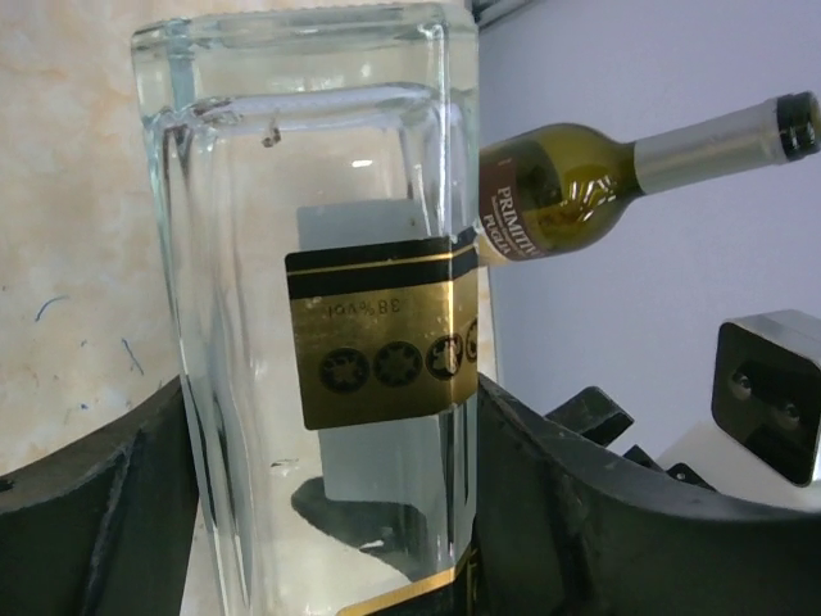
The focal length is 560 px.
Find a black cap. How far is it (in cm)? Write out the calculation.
Location: (799, 121)
Opposite edges: (794, 93), (806, 155)
Apparent size = √((806 − 794)² + (155 − 93)²) = 63 px
Physical size ≈ 2.6 cm
Distance from the camera = focal length × physical size ÷ apparent size = 560 × 2.6 ÷ 63 = 23.1 cm
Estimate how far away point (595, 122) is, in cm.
56.6
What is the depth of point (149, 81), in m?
0.10
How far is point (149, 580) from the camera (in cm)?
9.2
